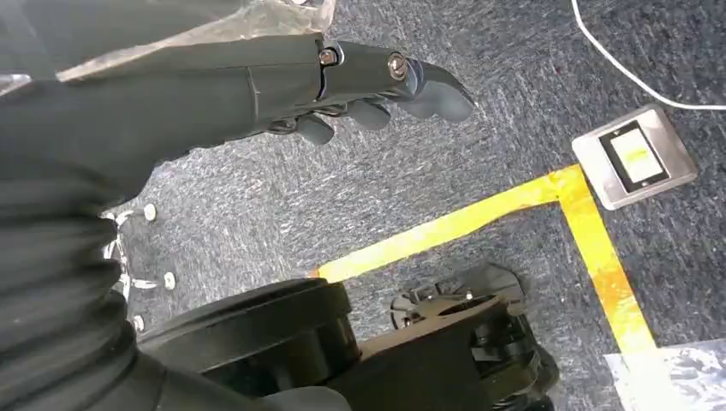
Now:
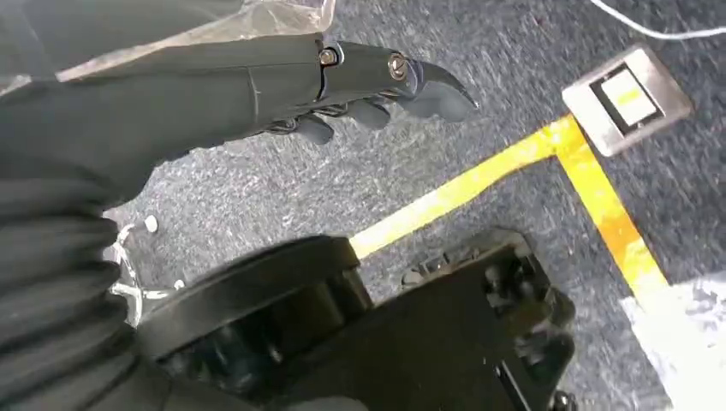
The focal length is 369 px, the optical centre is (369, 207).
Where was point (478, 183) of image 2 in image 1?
[478, 218]
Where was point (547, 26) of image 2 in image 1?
[565, 74]
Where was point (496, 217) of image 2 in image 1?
[492, 254]
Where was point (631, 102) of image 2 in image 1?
[638, 160]
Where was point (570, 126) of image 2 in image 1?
[576, 175]
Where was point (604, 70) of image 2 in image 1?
[615, 125]
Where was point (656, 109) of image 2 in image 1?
[662, 170]
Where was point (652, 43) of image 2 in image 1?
[665, 107]
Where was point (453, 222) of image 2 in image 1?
[449, 253]
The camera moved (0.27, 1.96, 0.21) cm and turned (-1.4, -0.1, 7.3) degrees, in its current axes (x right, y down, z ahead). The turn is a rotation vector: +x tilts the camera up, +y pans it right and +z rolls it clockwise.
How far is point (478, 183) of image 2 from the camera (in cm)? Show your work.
In image 1: (478, 218)
Lens distortion: small
With the camera's turn undone = (478, 218) rotated by (1.4, 0.1, -7.3) degrees = (479, 195)
Disparity in y = 195 - 183 = 12 px
Pixels from centre = 195 - 207 = -12 px
Depth = (focal length × move down - pixels from centre × move ahead) / disparity = (369 × 1.96 - (-12) × 0.21) / 12 = (723.24 - (-2.52)) / 12 = 725.76 / 12 = 60.5 cm
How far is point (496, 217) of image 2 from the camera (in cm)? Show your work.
In image 1: (492, 254)
Lens distortion: small
With the camera's turn undone = (492, 254) rotated by (1.4, 0.1, -7.3) degrees = (497, 229)
Disparity in y = 229 - 217 = 12 px
Pixels from centre = 229 - 207 = 22 px
Depth = (focal length × move down - pixels from centre × move ahead) / disparity = (369 × 1.96 - 22 × 0.21) / 12 = (723.24 - 4.62) / 12 = 718.62 / 12 = 59.9 cm
